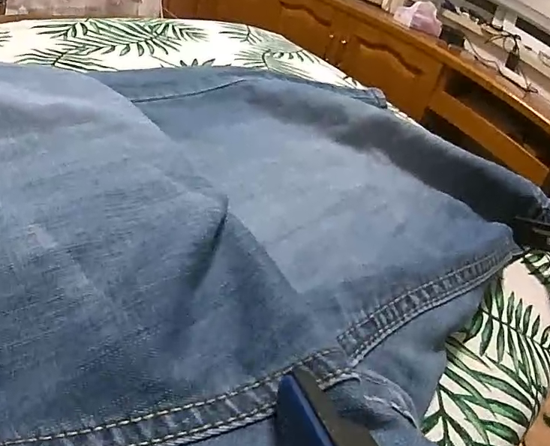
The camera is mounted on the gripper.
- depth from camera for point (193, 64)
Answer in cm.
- 36.3 centimetres.
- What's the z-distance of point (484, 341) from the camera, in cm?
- 20.8 centimetres, roughly.
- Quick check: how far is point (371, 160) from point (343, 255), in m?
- Approximately 0.126 metres.
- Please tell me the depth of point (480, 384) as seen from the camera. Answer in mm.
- I'd estimate 182 millimetres.
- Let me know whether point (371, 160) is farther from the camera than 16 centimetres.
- Yes
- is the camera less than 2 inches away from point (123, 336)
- No
